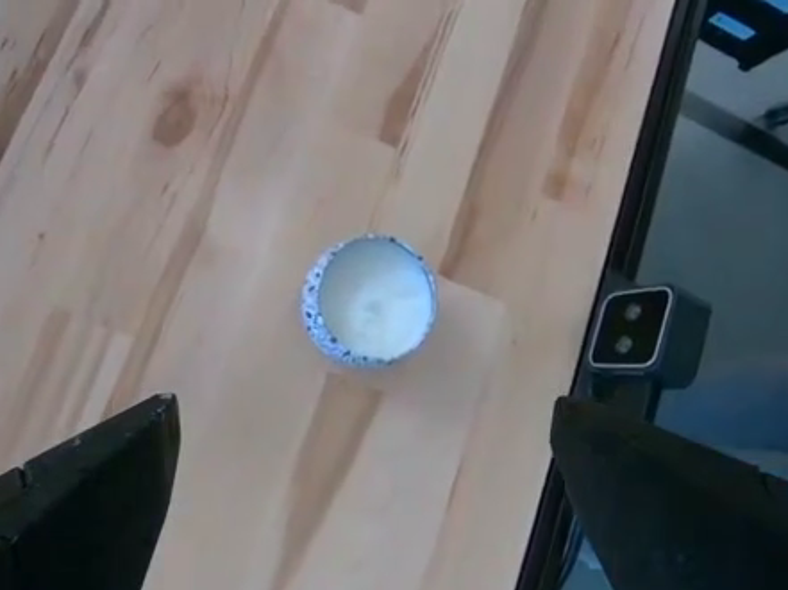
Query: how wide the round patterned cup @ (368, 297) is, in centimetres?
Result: 6.6
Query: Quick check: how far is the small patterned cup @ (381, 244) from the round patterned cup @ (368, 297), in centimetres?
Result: 2.6
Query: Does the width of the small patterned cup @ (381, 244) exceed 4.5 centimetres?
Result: yep
